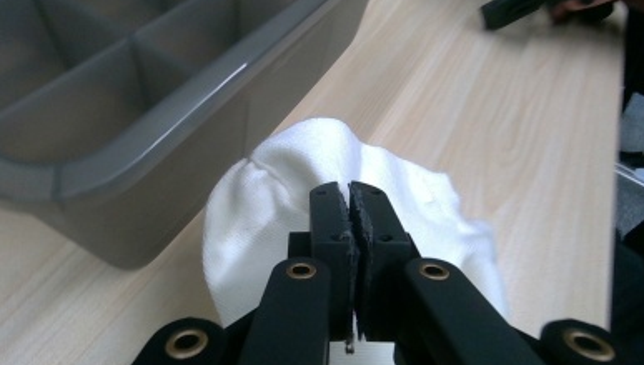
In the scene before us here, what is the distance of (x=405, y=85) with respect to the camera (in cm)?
24.4

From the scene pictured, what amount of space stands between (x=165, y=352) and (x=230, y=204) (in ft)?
0.303

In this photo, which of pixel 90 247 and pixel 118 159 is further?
pixel 90 247

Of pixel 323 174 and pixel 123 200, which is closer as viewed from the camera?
pixel 123 200

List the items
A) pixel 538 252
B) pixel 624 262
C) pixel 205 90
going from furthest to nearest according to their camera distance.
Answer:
pixel 624 262, pixel 538 252, pixel 205 90

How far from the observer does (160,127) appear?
3.50 inches

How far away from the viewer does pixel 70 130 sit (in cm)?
14.3

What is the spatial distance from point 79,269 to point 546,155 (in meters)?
0.263

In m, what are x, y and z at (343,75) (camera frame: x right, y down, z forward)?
(0.014, -0.069, 0.236)

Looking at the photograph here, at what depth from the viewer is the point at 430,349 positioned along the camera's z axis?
2.38 inches

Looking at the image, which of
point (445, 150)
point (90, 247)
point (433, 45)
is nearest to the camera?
point (90, 247)

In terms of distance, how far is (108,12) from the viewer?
19.8 cm

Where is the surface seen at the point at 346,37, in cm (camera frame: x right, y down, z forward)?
(1.6, -9.3, 23.3)

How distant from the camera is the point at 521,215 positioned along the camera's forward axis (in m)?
0.201

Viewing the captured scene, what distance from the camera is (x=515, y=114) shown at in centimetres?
25.0

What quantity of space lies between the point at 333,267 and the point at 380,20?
0.252 metres

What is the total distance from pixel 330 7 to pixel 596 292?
0.188 metres

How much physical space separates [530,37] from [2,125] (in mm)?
361

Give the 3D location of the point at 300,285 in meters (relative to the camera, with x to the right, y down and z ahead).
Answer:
(-0.004, 0.019, 0.067)

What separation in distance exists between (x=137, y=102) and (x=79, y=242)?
2.71 inches

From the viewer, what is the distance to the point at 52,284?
0.445 ft

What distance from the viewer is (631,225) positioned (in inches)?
44.49

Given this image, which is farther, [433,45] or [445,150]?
[433,45]
